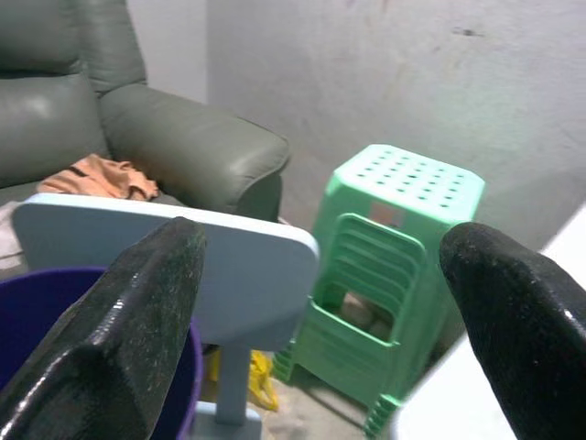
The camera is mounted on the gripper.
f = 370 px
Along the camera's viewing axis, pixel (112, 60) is 100.9 cm out.
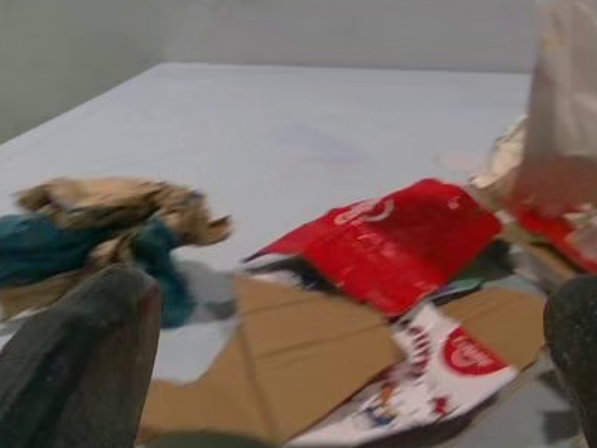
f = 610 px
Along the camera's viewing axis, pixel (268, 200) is 40.8 cm out.
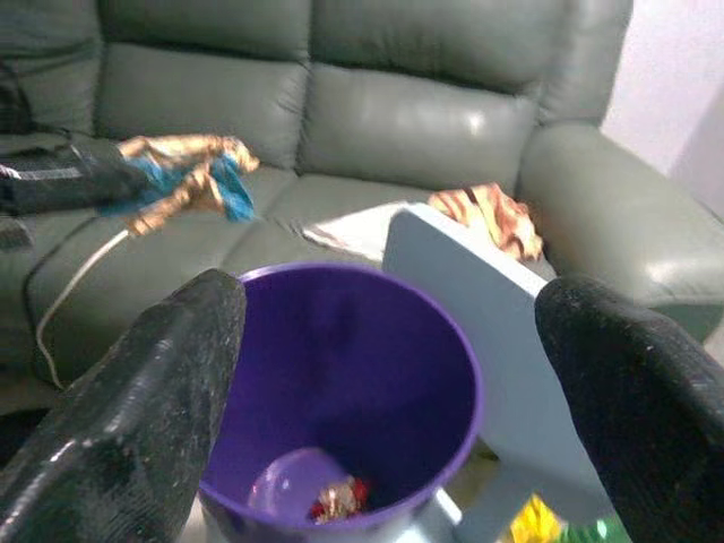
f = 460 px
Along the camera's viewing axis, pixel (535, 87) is 102.3 cm out.
